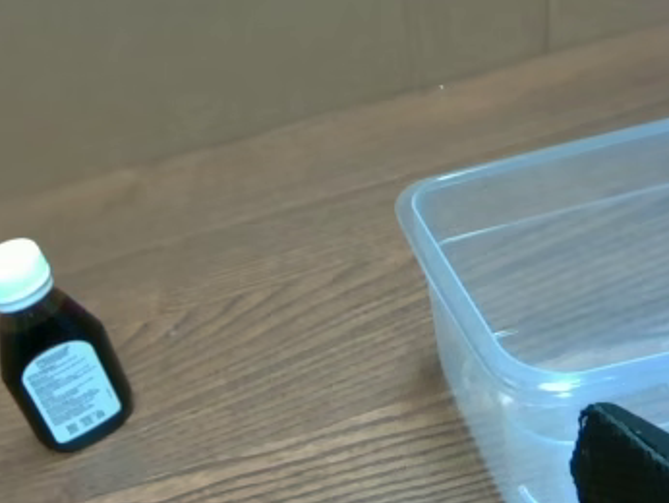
Depth estimate for the container near (629, 289), please. I need it in inches. 13.1 inches
What depth would a depth sensor at the camera report for the white cap near (10, 267) (inches)? 10.9 inches
I need to line up with the white cap near (10, 267). How far sideways (inches)? 4.6 inches left
Determine the left-right offset of the container near (629, 289) from the fingertips. I need it in inches. 7.5 inches right
